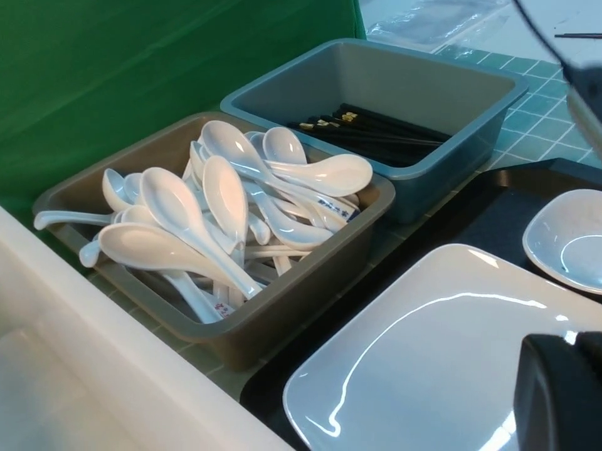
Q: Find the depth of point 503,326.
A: About 455 millimeters.
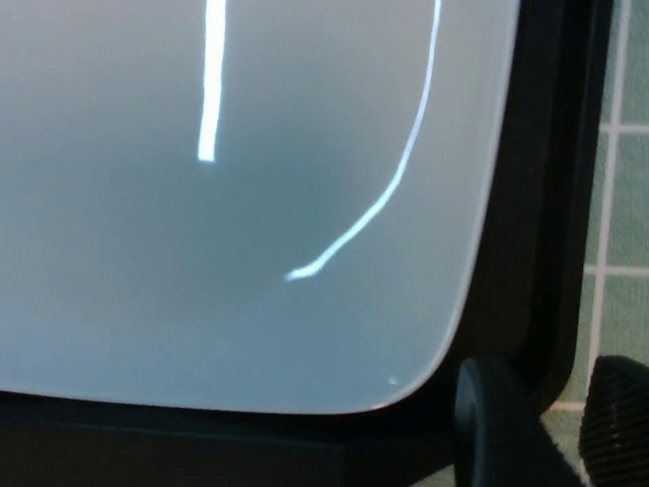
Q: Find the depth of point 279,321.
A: About 195 millimeters.
